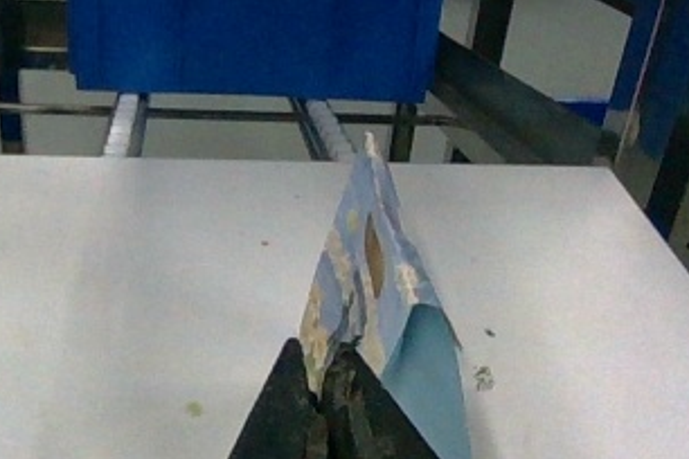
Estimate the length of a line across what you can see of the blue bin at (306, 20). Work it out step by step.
Physical size ≈ 43.9 cm
Endpoints: (68, 12), (437, 25)
Size in the image = sqrt((437 - 68)^2 + (25 - 12)^2) = 369 px
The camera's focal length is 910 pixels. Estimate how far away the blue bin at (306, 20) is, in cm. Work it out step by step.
Distance = focal length * physical size / size in the image = 910 * 43.9 / 369 = 108.3 cm
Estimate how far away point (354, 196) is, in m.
0.401
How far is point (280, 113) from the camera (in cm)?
120.4
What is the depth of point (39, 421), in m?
0.448
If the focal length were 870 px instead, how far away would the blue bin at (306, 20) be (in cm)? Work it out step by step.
Distance = focal length * physical size / size in the image = 870 * 43.9 / 369 = 103.5 cm
